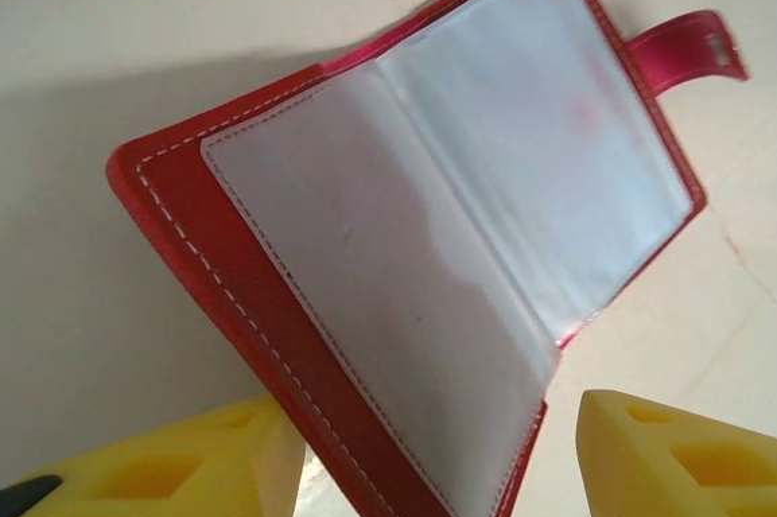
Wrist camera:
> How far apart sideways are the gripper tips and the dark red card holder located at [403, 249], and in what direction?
Left: 0.008 m
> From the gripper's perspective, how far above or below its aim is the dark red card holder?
Up: 0.016 m
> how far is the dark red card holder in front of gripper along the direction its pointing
Roughly 0.033 m
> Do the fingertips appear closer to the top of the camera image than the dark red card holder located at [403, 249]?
No
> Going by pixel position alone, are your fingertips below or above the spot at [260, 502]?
Above
